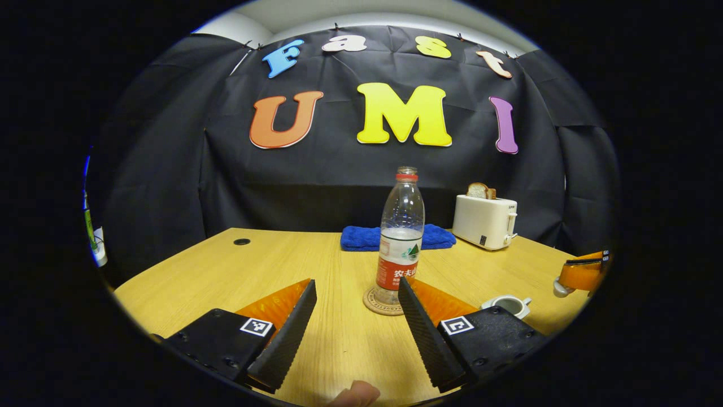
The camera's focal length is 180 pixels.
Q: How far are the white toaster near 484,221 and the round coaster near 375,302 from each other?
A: Roughly 38.6 cm in a straight line.
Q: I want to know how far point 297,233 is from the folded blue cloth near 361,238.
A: The distance is about 22.2 cm.
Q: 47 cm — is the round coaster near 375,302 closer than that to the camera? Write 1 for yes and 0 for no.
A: 1
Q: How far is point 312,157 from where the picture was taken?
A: Estimated at 56.0 cm.
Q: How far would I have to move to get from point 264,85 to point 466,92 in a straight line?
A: 84.7 cm
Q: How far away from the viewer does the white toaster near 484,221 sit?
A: It's about 41.4 cm away.
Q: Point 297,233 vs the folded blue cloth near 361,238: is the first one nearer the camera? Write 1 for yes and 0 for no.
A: 0
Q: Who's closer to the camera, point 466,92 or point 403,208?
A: Point 403,208 is closest.
